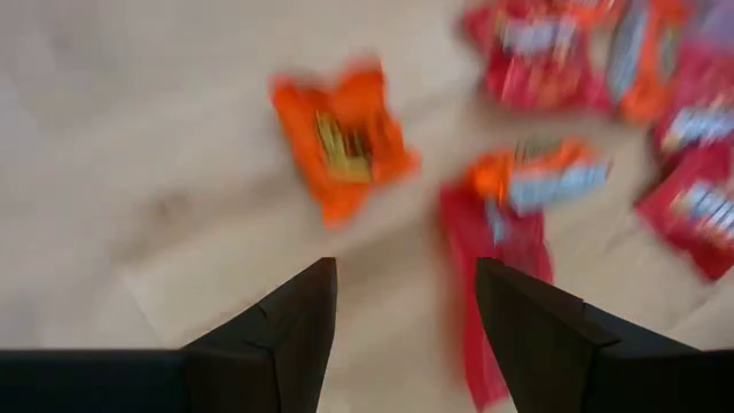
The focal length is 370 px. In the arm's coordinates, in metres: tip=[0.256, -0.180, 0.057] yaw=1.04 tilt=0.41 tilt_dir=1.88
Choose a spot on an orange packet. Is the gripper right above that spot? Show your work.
Orange packet: at (352, 156)
Going straight down, the gripper lands at: (351, 244)
Gap right in the picture ≈ -0.004 m
Gap up in the picture ≈ 0.039 m
Picture right, in the arm's axes = (cos(yaw), sin(yaw)) = (cos(1.04), sin(1.04)) = (0.506, 0.862)
Picture up, in the arm's axes = (-sin(yaw), cos(yaw)) = (-0.862, 0.506)
Move = gap right × picture right + gap up × picture up = -0.004 × (0.506, 0.862) + 0.039 × (-0.862, 0.506) = (-0.036, 0.016) m
Goal = tip + move = (0.256, -0.180) + (-0.036, 0.016) = (0.220, -0.164) m
Distance to move = √((-0.036)² + 0.016²) = 0.039 m
Lined up (within 0.02 m)? 0.039 ≥ 0.02, so no
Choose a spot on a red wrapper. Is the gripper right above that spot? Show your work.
Red wrapper: at (686, 210)
Going straight down, the gripper lands at: (351, 244)
Gap right in the picture ≈ 0.193 m
Gap up in the picture ≈ 0.013 m
Picture right, in the arm's axes = (cos(yaw), sin(yaw)) = (cos(1.04), sin(1.04)) = (0.506, 0.862)
Picture up, in the arm's axes = (-sin(yaw), cos(yaw)) = (-0.862, 0.506)
Move = gap right × picture right + gap up × picture up = 0.193 × (0.506, 0.862) + 0.013 × (-0.862, 0.506) = (0.086, 0.173) m
Goal = tip + move = (0.256, -0.180) + (0.086, 0.173) = (0.342, -0.007) m
Distance to move = √(0.086² + 0.173²) = 0.193 m
Lined up (within 0.02 m)? 0.193 ≥ 0.02, so no
